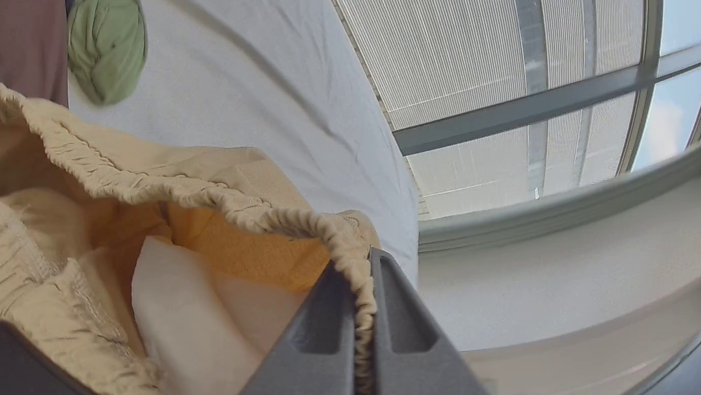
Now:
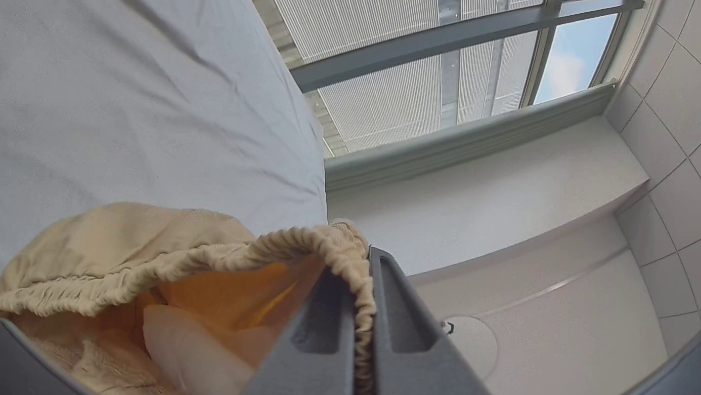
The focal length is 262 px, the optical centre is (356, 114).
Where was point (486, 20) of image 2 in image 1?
[583, 84]
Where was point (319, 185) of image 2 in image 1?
[413, 249]
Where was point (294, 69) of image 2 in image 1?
[394, 133]
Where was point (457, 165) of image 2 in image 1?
[550, 235]
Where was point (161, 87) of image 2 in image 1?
[303, 161]
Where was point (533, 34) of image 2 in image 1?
[632, 95]
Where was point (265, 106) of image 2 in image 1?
[376, 172]
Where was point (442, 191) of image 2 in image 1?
[532, 262]
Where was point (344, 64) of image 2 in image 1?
[445, 130]
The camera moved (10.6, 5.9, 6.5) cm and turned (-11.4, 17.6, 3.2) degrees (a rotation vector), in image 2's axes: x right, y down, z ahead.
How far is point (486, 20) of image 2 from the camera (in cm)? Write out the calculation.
Same point in image 1: (583, 84)
Lens distortion: too large to triangulate
Depth ≈ 140.0 cm
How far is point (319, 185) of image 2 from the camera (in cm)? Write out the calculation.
Same point in image 1: (413, 249)
Lens distortion: too large to triangulate
Depth ≈ 132.0 cm
